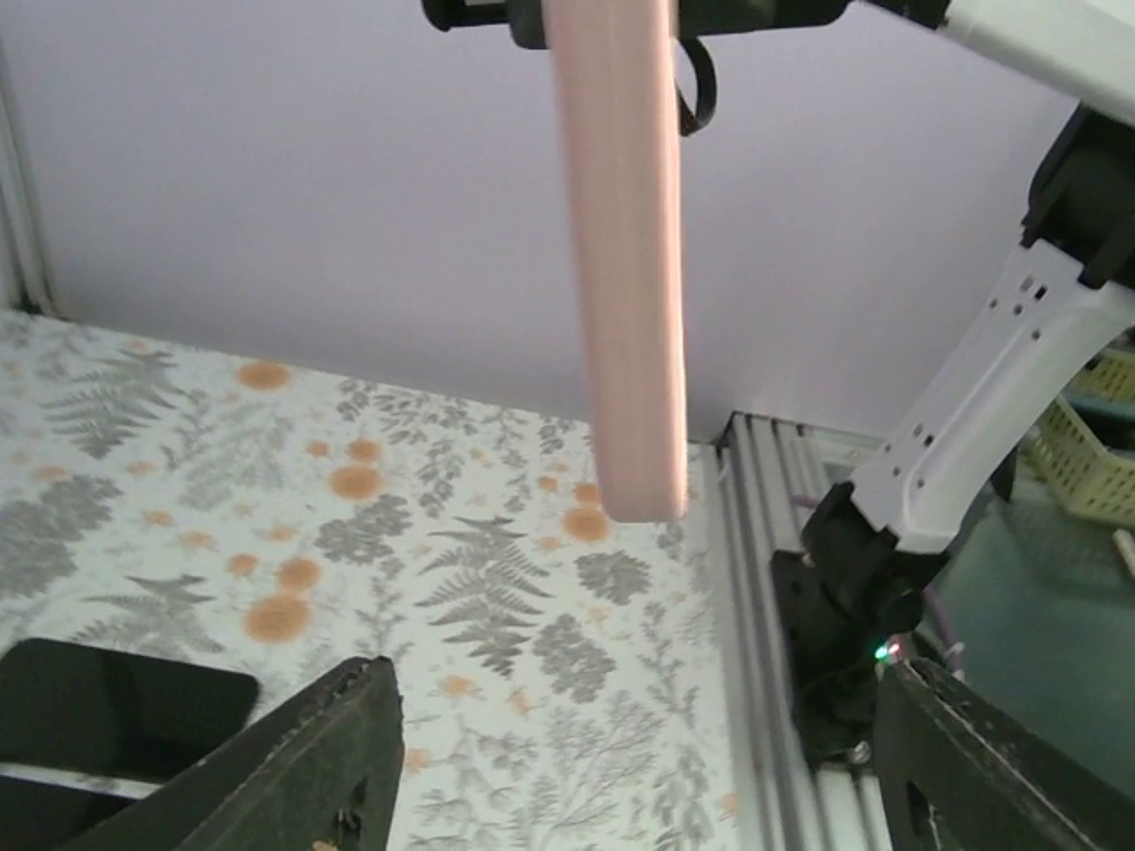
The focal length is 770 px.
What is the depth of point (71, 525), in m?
0.539
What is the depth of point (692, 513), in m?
0.704
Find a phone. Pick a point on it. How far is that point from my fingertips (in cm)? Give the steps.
Where the fingertips would meet: pixel (642, 700), depth ≈ 9.5 cm
Phone: pixel (78, 708), depth ≈ 43.5 cm
Forward = object depth - fingertip depth = 43.5 - 9.5 = 34.0 cm
Right of the fingertips ≈ -31.6 cm
Down from the fingertips ≈ 12.9 cm
Total distance = sqrt(forward^2 + right^2 + down^2) = sqrt(34.0^2 + (-31.6)^2 + 12.9^2) = 48.2 cm
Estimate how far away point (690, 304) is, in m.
0.774
